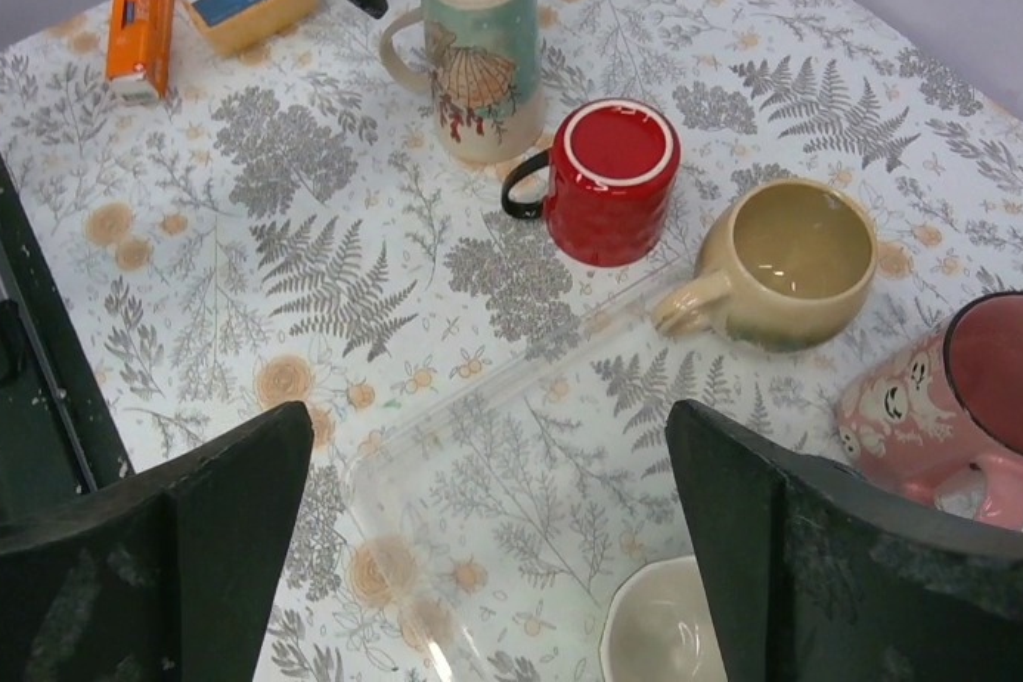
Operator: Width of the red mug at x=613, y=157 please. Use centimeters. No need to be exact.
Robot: 9 centimeters
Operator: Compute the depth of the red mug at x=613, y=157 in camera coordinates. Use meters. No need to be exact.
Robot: 0.41 meters
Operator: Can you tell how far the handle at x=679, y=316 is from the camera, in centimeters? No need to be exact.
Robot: 38 centimeters
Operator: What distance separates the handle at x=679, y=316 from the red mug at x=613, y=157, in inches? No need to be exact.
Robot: 4 inches
